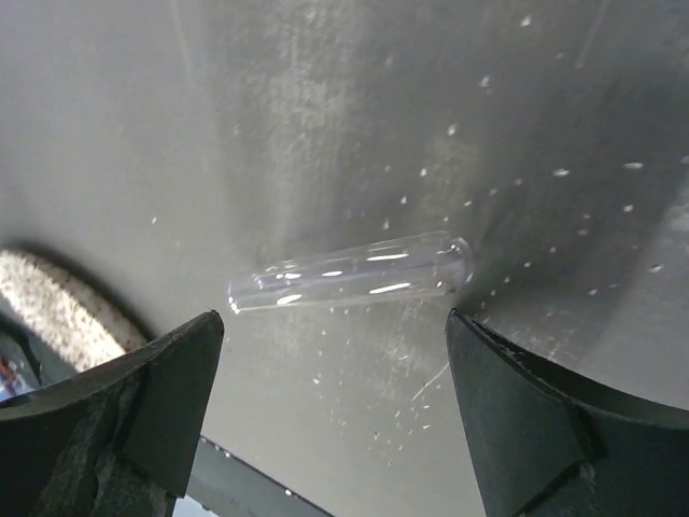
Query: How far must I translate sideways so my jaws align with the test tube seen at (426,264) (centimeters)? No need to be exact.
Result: 3 cm to the right.
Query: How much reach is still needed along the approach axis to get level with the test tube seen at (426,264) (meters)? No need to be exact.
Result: 0.01 m.
